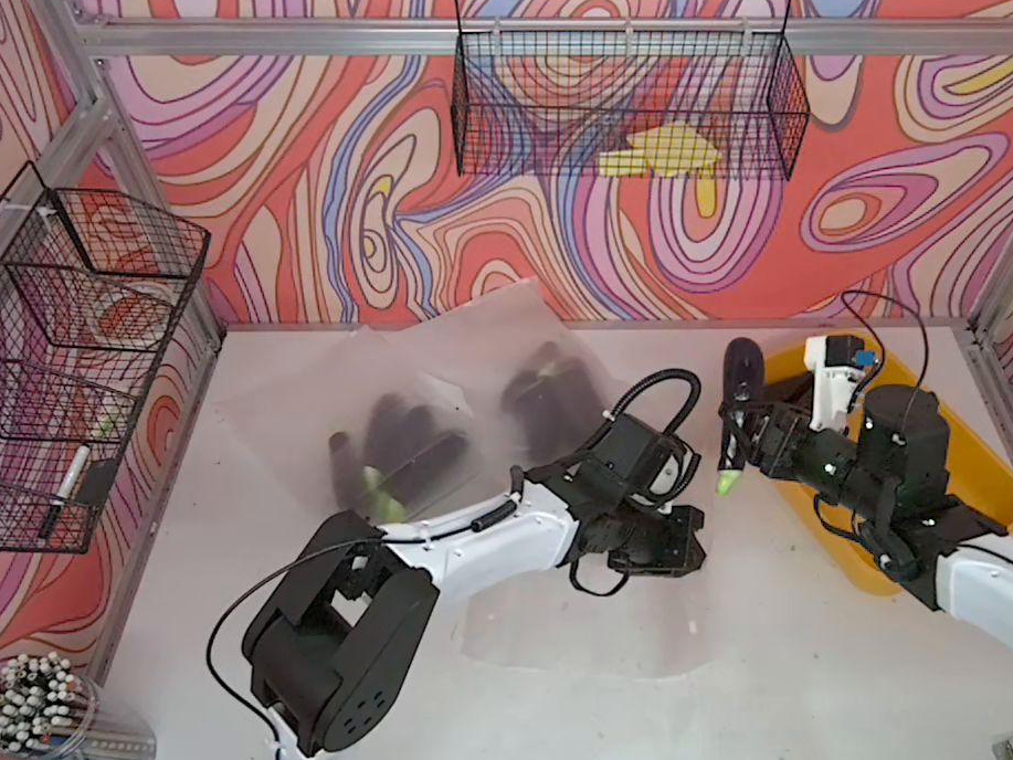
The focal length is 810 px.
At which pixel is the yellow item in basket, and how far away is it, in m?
(665, 149), 0.927 m
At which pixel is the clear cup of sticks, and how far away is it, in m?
(42, 709), 0.693 m
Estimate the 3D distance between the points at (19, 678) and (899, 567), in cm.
74.5
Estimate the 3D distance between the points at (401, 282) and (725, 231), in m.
0.48
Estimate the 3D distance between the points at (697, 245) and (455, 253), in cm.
34.8
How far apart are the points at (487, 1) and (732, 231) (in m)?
0.45
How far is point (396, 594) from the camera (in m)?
0.50
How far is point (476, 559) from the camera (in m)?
0.56
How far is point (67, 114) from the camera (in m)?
0.92
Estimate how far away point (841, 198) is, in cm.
111.0
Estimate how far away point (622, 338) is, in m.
1.23
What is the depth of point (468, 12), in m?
0.92
